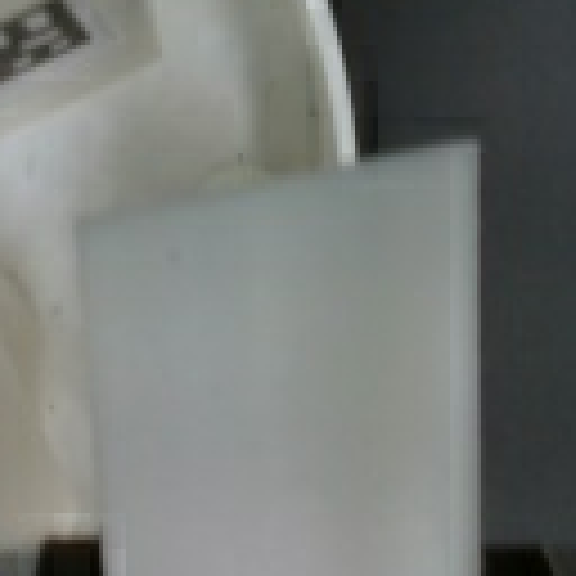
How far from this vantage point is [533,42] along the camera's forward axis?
160 millimetres

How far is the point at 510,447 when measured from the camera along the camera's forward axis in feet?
0.573

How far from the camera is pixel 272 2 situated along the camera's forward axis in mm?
144

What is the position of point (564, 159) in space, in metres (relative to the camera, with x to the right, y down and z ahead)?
(0.063, -0.017, 0.165)

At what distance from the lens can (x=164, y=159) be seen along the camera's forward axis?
148mm

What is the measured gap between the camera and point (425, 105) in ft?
0.519

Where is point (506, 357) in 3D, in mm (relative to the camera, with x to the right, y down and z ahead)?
(51, 9, 171)

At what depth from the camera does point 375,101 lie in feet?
0.512

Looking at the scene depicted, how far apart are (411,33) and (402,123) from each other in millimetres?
11

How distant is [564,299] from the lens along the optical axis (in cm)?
17.1

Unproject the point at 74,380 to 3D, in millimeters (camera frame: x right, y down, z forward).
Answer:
(-46, 11, 152)

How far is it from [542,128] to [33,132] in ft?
0.365

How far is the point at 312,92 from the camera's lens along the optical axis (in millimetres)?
142

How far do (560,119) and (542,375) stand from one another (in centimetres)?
3.4

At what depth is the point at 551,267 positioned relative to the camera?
0.169 metres
